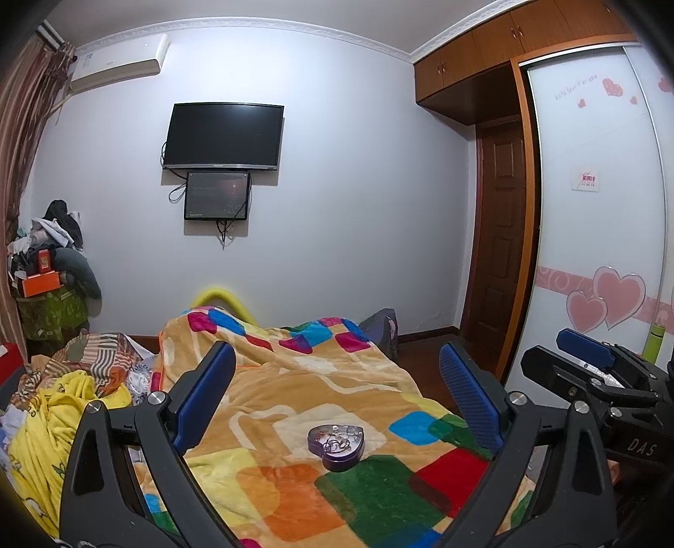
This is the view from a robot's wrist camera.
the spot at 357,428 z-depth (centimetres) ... 41.2
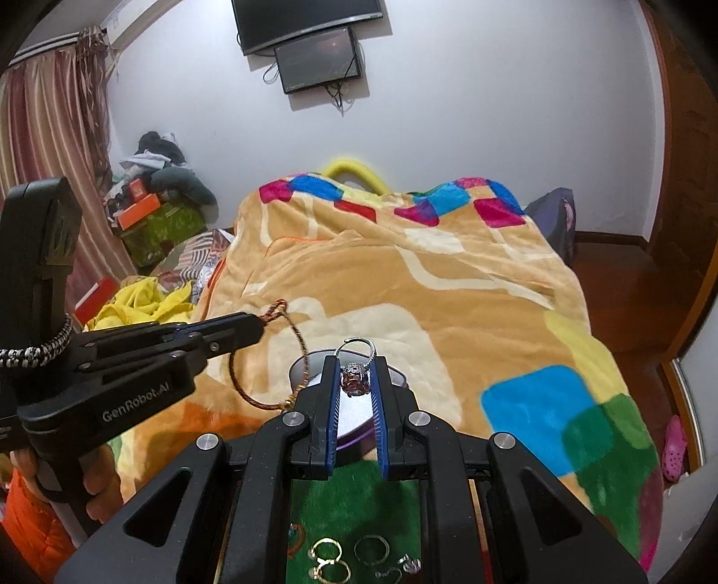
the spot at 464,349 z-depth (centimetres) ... 23.9
